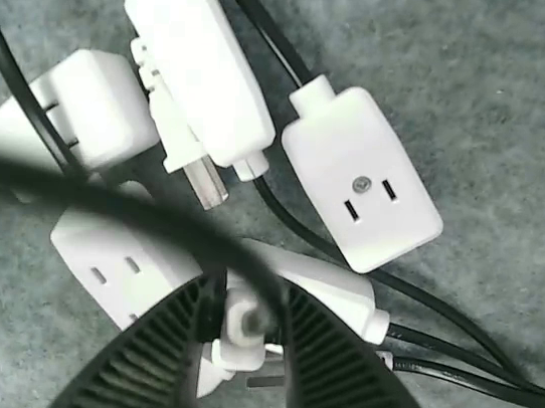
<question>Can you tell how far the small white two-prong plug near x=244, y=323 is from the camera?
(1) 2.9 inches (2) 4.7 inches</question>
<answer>2</answer>
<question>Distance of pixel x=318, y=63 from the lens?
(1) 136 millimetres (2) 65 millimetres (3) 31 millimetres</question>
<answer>1</answer>
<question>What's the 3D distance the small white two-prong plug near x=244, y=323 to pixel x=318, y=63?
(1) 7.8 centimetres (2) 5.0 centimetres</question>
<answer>1</answer>
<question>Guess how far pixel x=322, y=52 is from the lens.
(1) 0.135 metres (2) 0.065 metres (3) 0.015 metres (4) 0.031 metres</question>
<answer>1</answer>
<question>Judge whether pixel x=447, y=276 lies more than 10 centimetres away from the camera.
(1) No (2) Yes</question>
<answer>2</answer>
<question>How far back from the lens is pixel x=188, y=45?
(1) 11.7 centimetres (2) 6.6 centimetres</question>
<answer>1</answer>
